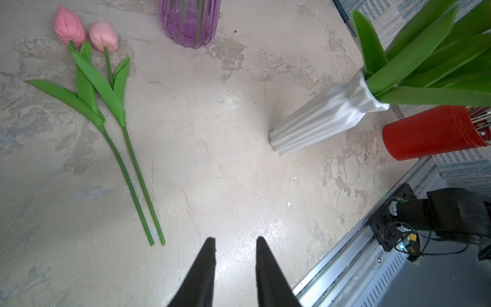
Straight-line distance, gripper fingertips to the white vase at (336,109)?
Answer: About 196 millimetres
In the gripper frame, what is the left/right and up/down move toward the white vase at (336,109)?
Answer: Right by 123 millimetres, then up by 33 millimetres
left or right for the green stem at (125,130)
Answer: Left
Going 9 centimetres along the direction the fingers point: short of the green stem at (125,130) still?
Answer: Yes
